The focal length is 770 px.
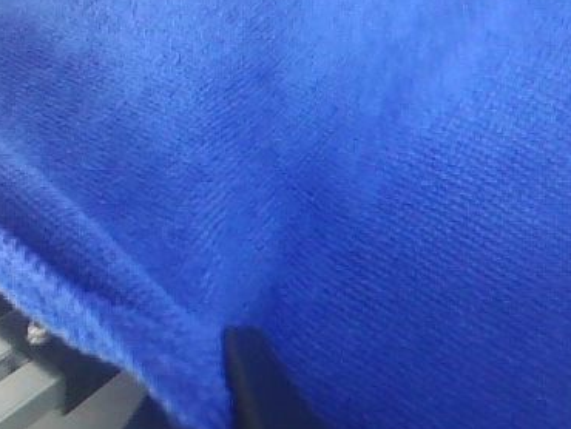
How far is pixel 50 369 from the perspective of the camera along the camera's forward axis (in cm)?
29.5

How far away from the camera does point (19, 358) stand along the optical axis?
299 mm

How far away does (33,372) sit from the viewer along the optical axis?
29.4cm

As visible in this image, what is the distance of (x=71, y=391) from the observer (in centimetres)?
29.7
